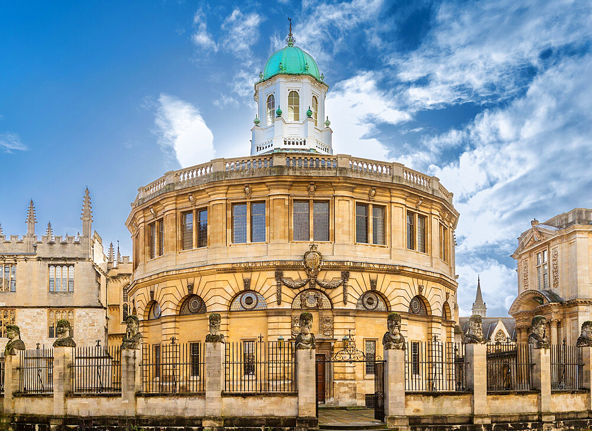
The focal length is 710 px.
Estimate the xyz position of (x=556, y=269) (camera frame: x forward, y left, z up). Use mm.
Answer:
(54438, -20089, -4150)

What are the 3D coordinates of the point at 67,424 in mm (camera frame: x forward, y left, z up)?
(28484, 9199, -8448)

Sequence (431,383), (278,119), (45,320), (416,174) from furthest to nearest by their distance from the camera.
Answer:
(45,320) → (278,119) → (416,174) → (431,383)

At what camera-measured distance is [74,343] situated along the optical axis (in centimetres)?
3033

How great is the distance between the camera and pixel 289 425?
87.1 feet

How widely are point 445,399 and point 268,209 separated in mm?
14412

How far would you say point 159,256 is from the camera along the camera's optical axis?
4175cm

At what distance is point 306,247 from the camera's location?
37344mm

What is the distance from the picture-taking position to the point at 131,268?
71.2 m

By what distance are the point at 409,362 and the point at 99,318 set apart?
41094 millimetres

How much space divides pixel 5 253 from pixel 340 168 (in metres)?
37.8

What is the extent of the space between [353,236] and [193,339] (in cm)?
1024

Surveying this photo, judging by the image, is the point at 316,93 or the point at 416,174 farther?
the point at 316,93

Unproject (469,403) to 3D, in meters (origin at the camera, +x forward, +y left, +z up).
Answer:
(28.42, -6.99, -7.57)

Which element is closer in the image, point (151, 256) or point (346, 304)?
point (346, 304)

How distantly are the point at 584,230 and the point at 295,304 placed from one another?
26.2 metres

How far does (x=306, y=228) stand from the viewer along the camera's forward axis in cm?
3778

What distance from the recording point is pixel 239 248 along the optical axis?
3794 centimetres

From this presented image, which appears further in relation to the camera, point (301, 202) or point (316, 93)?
point (316, 93)

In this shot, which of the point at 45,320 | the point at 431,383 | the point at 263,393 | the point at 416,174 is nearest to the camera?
the point at 263,393

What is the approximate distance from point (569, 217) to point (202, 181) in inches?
1175

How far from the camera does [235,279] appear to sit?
37375mm

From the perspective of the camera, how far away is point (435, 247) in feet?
136
